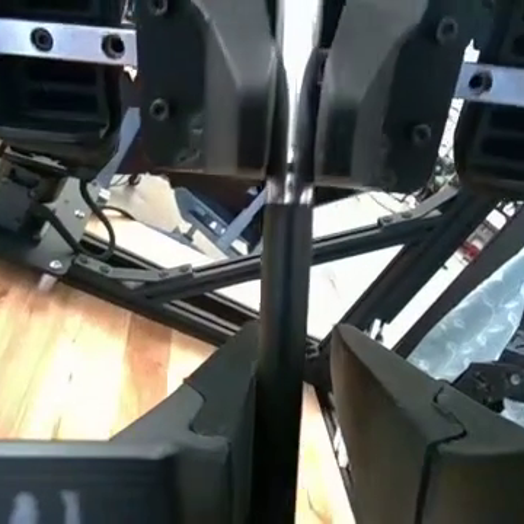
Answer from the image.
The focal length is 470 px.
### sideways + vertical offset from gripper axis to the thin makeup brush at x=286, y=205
0.6 centimeters to the left / 3.8 centimeters up

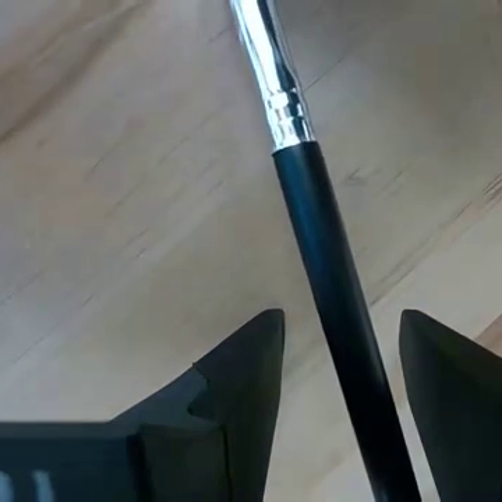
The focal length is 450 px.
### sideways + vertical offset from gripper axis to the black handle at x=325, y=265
0.7 centimeters to the left / 2.4 centimeters up

